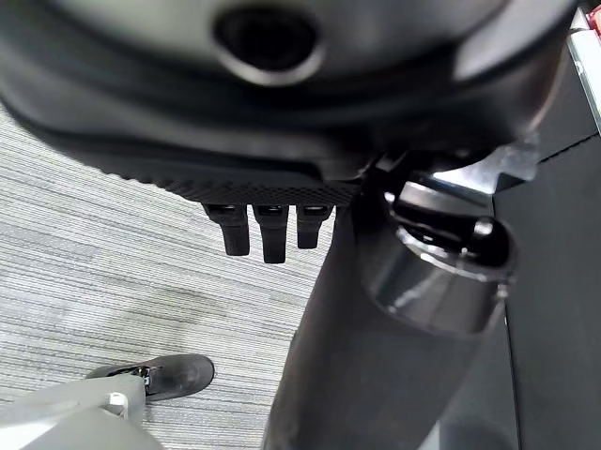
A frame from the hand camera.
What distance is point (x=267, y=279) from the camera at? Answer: 64 cm
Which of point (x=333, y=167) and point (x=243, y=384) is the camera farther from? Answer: point (x=243, y=384)
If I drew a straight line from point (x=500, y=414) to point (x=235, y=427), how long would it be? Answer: 71 cm
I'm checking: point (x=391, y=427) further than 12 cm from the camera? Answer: no
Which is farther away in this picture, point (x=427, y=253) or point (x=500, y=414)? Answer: point (x=500, y=414)
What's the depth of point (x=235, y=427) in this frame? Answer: 55 cm
